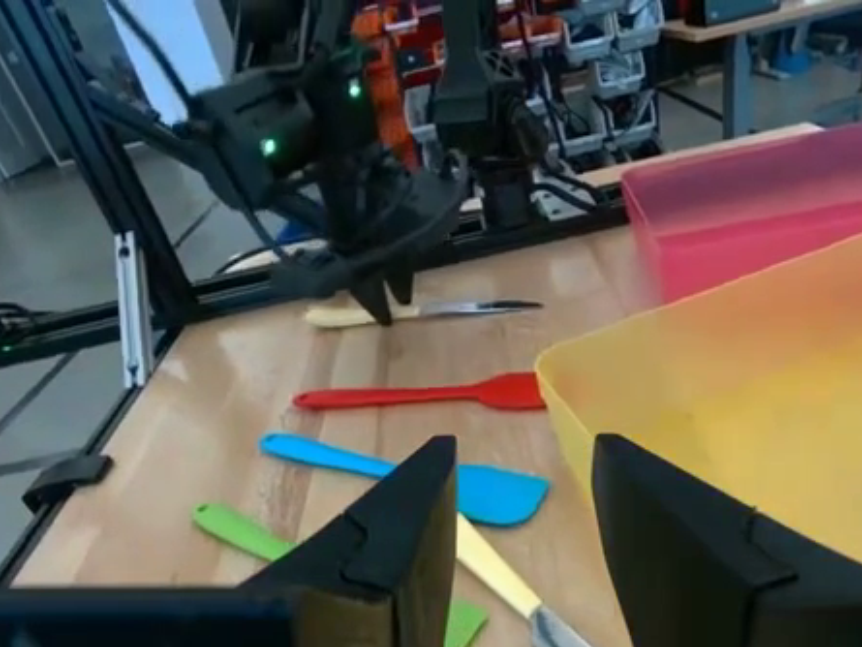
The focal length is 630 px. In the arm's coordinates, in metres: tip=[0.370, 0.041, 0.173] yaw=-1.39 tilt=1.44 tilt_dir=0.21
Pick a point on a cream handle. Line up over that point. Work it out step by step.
Cream handle: at (479, 554)
Going straight down, the gripper lands: below the picture
Offset right in the picture ≈ -0.042 m
Offset up in the picture ≈ 0.140 m
Picture right, in the arm's axes = (cos(yaw), sin(yaw)) = (cos(-1.39), sin(-1.39)) = (0.180, -0.984)
Picture up, in the arm's axes = (-sin(yaw), cos(yaw)) = (0.984, 0.180)
Move = offset right × picture right + offset up × picture up = -0.042 × (0.180, -0.984) + 0.140 × (0.984, 0.180) = (0.130, 0.067) m
Goal = tip + move = (0.370, 0.041) + (0.130, 0.067) = (0.500, 0.108) m
Distance to move = √(0.130² + 0.067²) = 0.146 m
Lined up to begin with (within 0.02 m)? 0.146 ≥ 0.02, so no
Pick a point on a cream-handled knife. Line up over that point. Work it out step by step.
Cream-handled knife: at (560, 646)
Going straight down, the gripper lands: below the picture
Offset right in the picture ≈ -0.009 m
Offset up in the picture ≈ 0.089 m
Picture right, in the arm's axes = (cos(yaw), sin(yaw)) = (cos(-1.39), sin(-1.39)) = (0.180, -0.984)
Picture up, in the arm's axes = (-sin(yaw), cos(yaw)) = (0.984, 0.180)
Move = offset right × picture right + offset up × picture up = -0.009 × (0.180, -0.984) + 0.089 × (0.984, 0.180) = (0.086, 0.025) m
Goal = tip + move = (0.370, 0.041) + (0.086, 0.025) = (0.456, 0.066) m
Distance to move = √(0.086² + 0.025²) = 0.090 m
Lined up to begin with (within 0.02 m)? 0.090 ≥ 0.02, so no
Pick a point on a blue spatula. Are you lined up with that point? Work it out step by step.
Blue spatula: at (500, 492)
Going straight down, the gripper lands: below the picture
Offset right in the picture ≈ -0.028 m
Offset up in the picture ≈ 0.184 m
Picture right, in the arm's axes = (cos(yaw), sin(yaw)) = (cos(-1.39), sin(-1.39)) = (0.180, -0.984)
Picture up, in the arm's axes = (-sin(yaw), cos(yaw)) = (0.984, 0.180)
Move = offset right × picture right + offset up × picture up = -0.028 × (0.180, -0.984) + 0.184 × (0.984, 0.180) = (0.176, 0.061) m
Goal = tip + move = (0.370, 0.041) + (0.176, 0.061) = (0.546, 0.102) m
Distance to move = √(0.176² + 0.061²) = 0.186 m
Lined up (within 0.02 m)? 0.186 ≥ 0.02, so no
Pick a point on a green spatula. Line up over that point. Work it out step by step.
Green spatula: at (215, 520)
Going straight down, the gripper lands: below the picture
Offset right in the picture ≈ -0.201 m
Offset up in the picture ≈ 0.197 m
Picture right, in the arm's axes = (cos(yaw), sin(yaw)) = (cos(-1.39), sin(-1.39)) = (0.180, -0.984)
Picture up, in the arm's axes = (-sin(yaw), cos(yaw)) = (0.984, 0.180)
Move = offset right × picture right + offset up × picture up = -0.201 × (0.180, -0.984) + 0.197 × (0.984, 0.180) = (0.158, 0.233) m
Goal = tip + move = (0.370, 0.041) + (0.158, 0.233) = (0.528, 0.274) m
Distance to move = √(0.158² + 0.233²) = 0.282 m
Lined up to begin with (within 0.02 m)? 0.282 ≥ 0.02, so no
